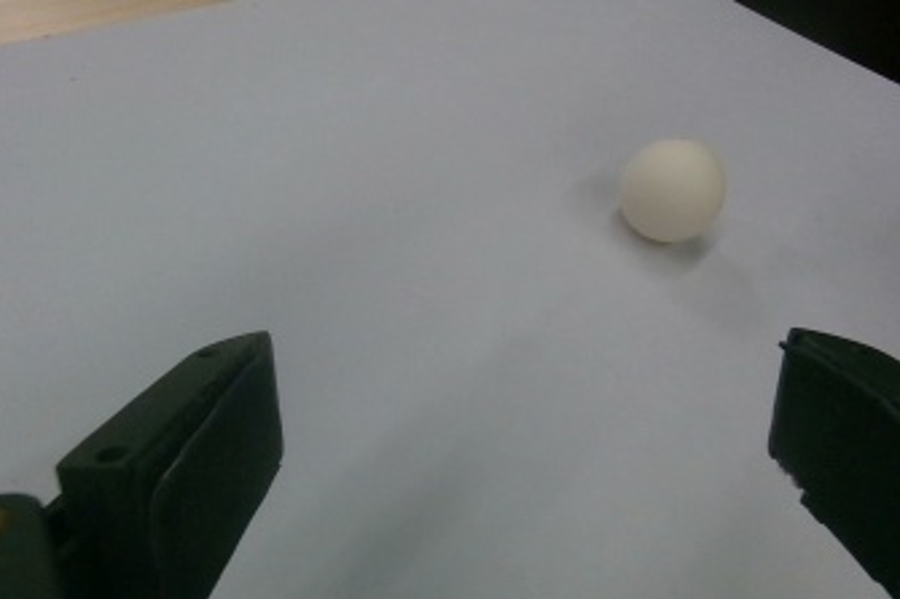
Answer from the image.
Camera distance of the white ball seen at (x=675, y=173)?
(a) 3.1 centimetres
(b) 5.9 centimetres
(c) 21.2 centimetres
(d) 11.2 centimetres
(c) 21.2 centimetres
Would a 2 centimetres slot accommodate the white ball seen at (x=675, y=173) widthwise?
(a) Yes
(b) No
(b) No
